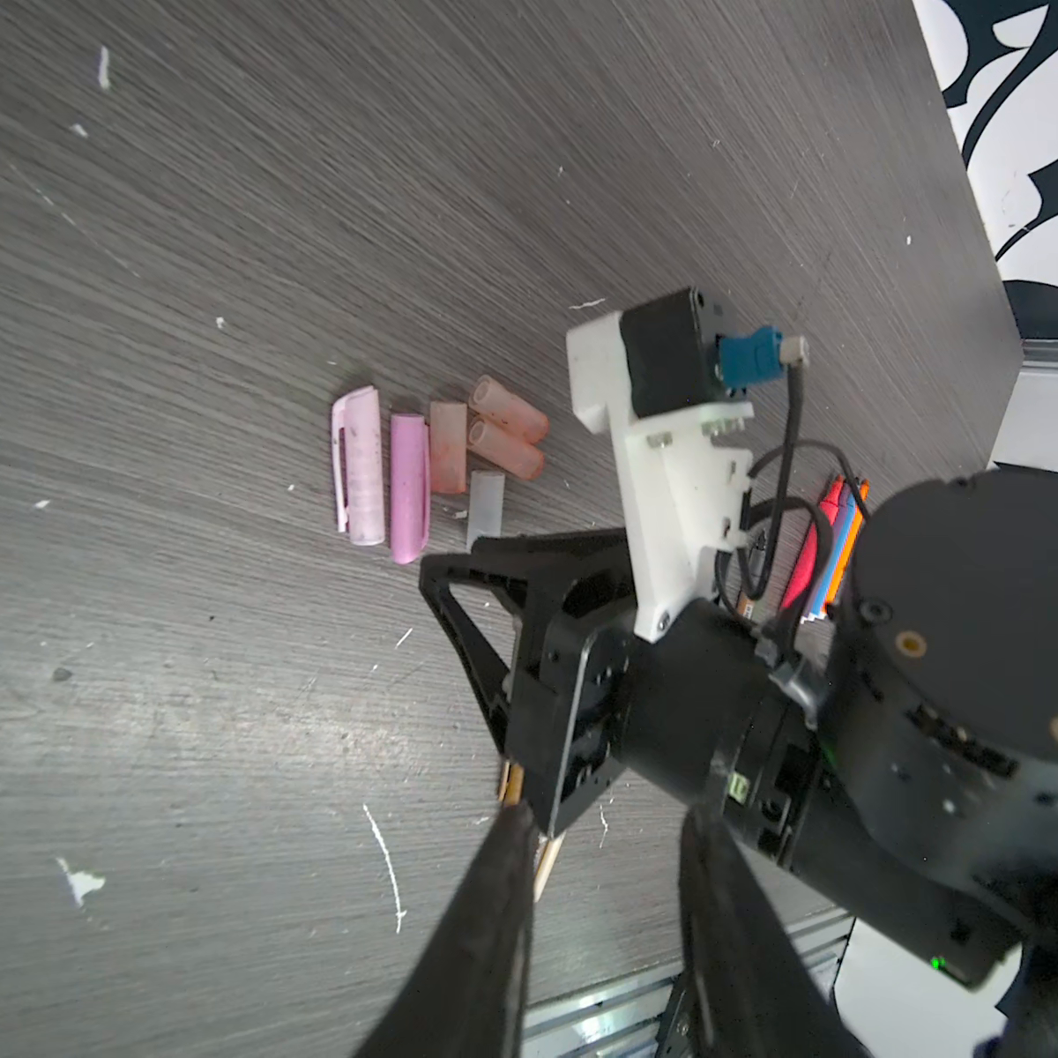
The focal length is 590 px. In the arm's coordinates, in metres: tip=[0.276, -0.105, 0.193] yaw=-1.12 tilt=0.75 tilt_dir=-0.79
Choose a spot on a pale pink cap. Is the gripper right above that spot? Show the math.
Pale pink cap: pixel (496, 402)
Going straight down, the gripper lands at: (280, 554)
Offset right in the image: about 0.091 m
Offset up in the image: about 0.049 m
Image right, in the arm's axes = (cos(yaw), sin(yaw)) = (cos(-1.12), sin(-1.12)) = (0.436, -0.900)
Image up, in the arm's axes = (-sin(yaw), cos(yaw)) = (0.900, 0.436)
Move = offset right * image right + offset up * image up = 0.091 * (0.436, -0.900) + 0.049 * (0.900, 0.436) = (0.084, -0.061) m
Goal = tip + move = (0.276, -0.105) + (0.084, -0.061) = (0.360, -0.166) m
Length of the move = sqrt(0.084^2 + (-0.061)^2) = 0.104 m
Lined up (within 0.02 m)? 0.104 >= 0.02, so no
